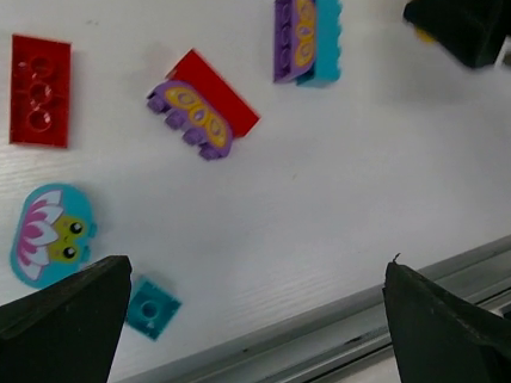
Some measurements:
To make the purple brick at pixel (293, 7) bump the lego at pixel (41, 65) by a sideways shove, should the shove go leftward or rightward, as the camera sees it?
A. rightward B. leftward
B.

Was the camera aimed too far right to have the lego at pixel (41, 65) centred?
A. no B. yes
B.

